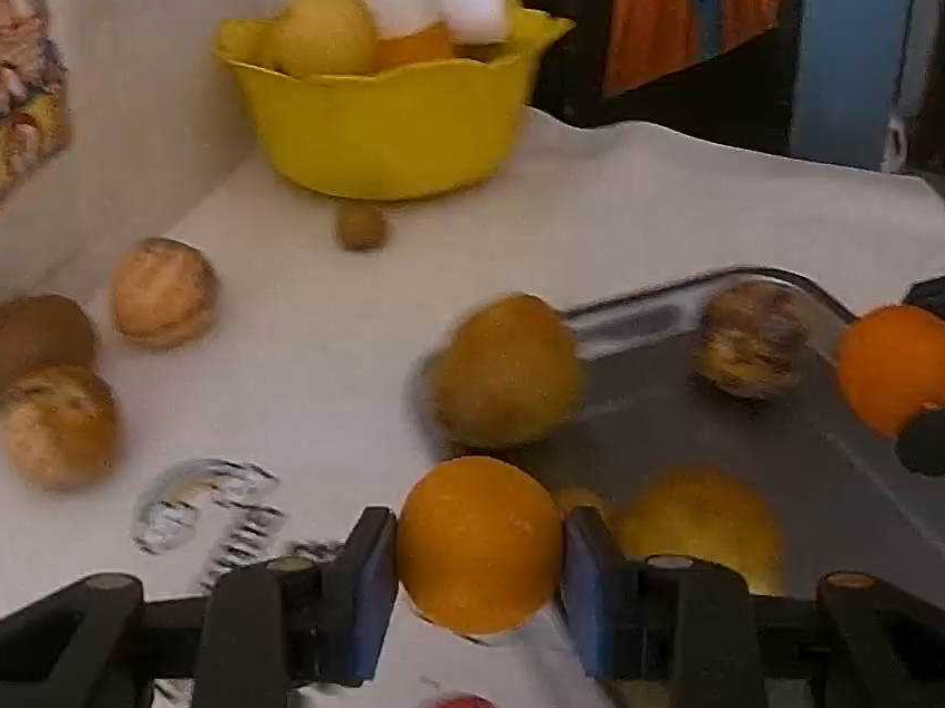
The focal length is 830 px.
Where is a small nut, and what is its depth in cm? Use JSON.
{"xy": [362, 228], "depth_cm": 44.8}
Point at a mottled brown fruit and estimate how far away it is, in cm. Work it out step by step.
Location: (753, 337)
Edges: (744, 399), (760, 280)
Apparent size = sqrt((760 - 744)^2 + (399 - 280)^2) = 120 px
Actual size ≈ 4.9 cm
Distance = focal length * actual size / apparent size = 830 * 4.9 / 120 = 33.9 cm
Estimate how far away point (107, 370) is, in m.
0.36
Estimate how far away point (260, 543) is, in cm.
28.0
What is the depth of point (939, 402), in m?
0.16
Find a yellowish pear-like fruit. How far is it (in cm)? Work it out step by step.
Location: (511, 371)
Edges: (428, 414), (575, 341)
Apparent size = sqrt((575 - 428)^2 + (414 - 341)^2) = 164 px
Actual size ≈ 6.1 cm
Distance = focal length * actual size / apparent size = 830 * 6.1 / 164 = 30.9 cm
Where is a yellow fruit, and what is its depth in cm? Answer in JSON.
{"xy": [706, 527], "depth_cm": 21.8}
